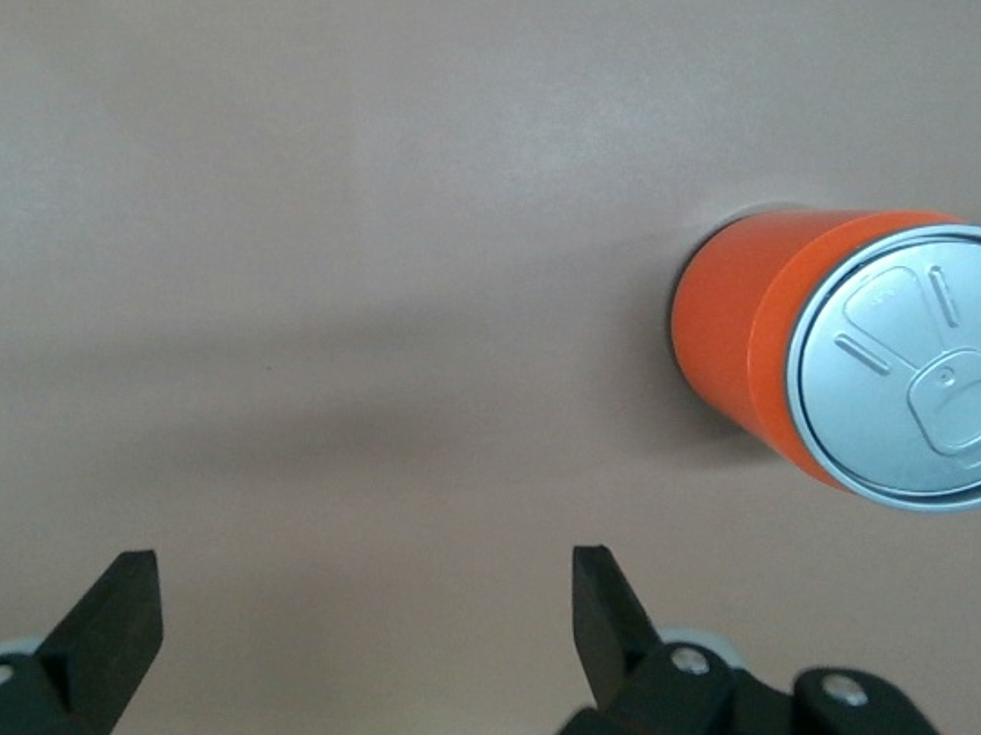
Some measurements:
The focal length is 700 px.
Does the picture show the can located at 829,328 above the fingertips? yes
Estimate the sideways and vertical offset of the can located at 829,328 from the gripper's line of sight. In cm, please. right 24.5 cm and up 1.9 cm
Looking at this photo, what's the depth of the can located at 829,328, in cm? 38.8 cm
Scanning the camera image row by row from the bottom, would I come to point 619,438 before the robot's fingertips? no
